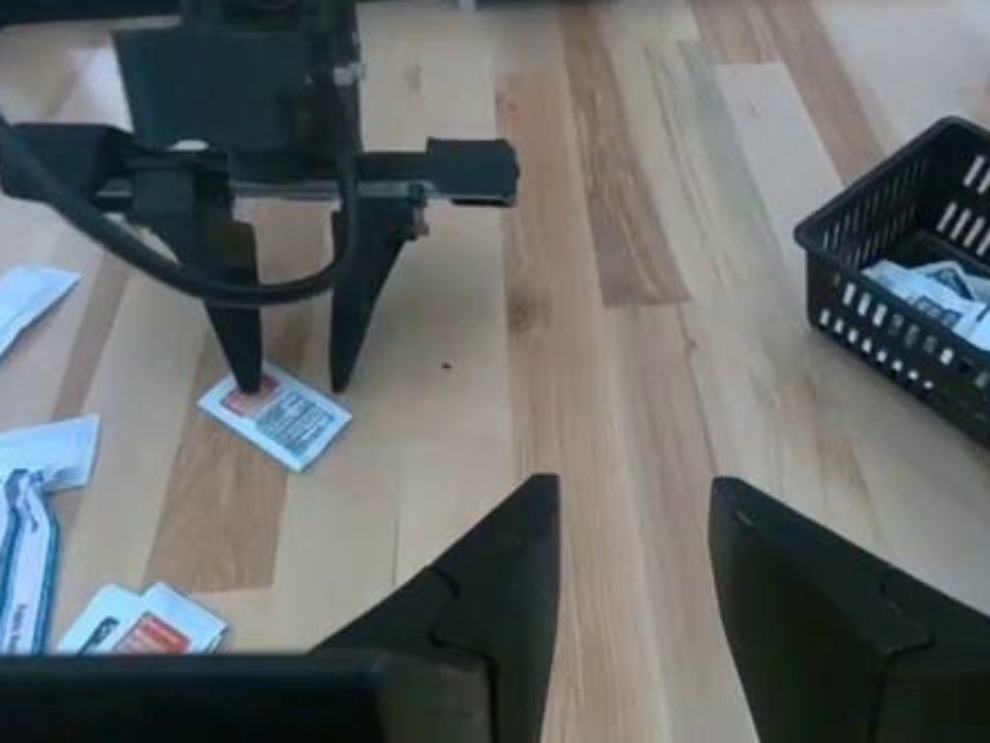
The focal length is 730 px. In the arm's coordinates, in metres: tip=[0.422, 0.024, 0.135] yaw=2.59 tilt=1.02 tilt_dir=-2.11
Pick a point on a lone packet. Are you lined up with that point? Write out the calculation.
Lone packet: at (279, 418)
Going straight down, the gripper lands at: (614, 719)
Offset right in the image ≈ -0.130 m
Offset up in the image ≈ 0.109 m
Image right, in the arm's axes = (cos(yaw), sin(yaw)) = (cos(2.59), sin(2.59)) = (-0.852, 0.524)
Image up, in the arm's axes = (-sin(yaw), cos(yaw)) = (-0.524, -0.852)
Move = offset right * image right + offset up * image up = -0.130 * (-0.852, 0.524) + 0.109 * (-0.524, -0.852) = (0.054, -0.161) m
Goal = tip + move = (0.422, 0.024) + (0.054, -0.161) = (0.476, -0.137) m
Distance to move = sqrt(0.054^2 + (-0.161)^2) = 0.170 m
Lined up (within 0.02 m)? 0.170 >= 0.02, so no
